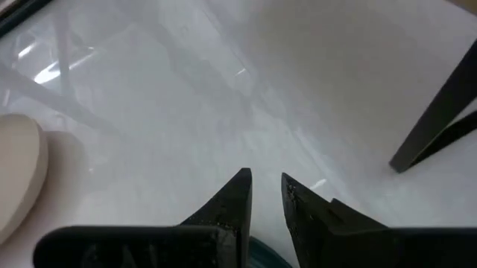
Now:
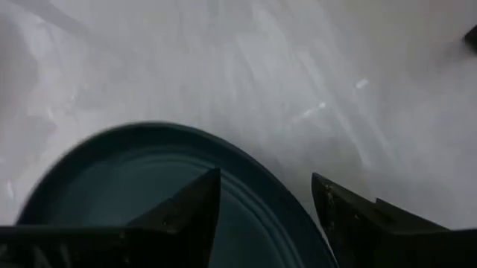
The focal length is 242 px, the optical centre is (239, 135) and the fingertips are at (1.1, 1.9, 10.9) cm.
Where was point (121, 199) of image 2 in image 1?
out of view
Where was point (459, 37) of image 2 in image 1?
[387, 162]
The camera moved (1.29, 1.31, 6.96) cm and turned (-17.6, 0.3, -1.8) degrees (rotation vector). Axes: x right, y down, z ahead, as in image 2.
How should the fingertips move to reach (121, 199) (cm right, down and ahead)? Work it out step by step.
In image 1: out of view, so can't triangulate
Estimated depth ≈ 16.0 cm
Right of the camera = (x - centre x) × depth / focal length = (121 - 239) × 16.0 / 242 = -7.8 cm
Down from the camera = (y - centre y) × depth / focal length = (199 - 135) × 16.0 / 242 = 4.2 cm
From the fingertips = (right, down, depth) - fingertips = (-7.8, 4.2, 16.0) - (1.1, 1.9, 10.9) = (-8.9, 2.3, 5.1) cm
Would the fingertips close on that exact spot? no
